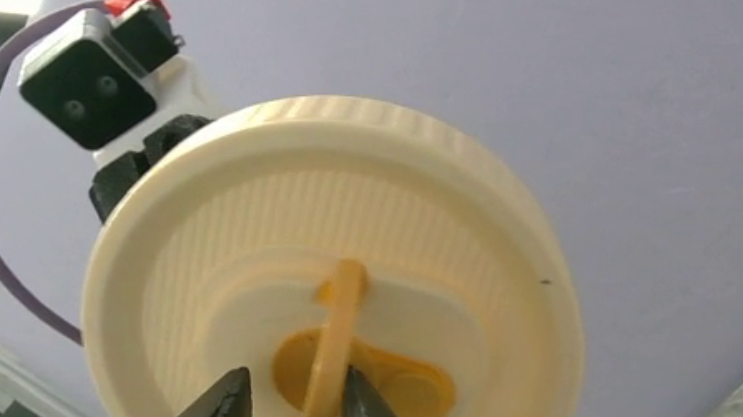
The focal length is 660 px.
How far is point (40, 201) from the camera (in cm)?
79.7
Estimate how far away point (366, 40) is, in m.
0.669
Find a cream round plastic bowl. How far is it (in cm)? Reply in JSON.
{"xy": [210, 261], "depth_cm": 14.4}
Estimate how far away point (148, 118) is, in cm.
26.8
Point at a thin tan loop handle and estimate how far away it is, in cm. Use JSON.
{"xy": [349, 278], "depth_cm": 13.6}
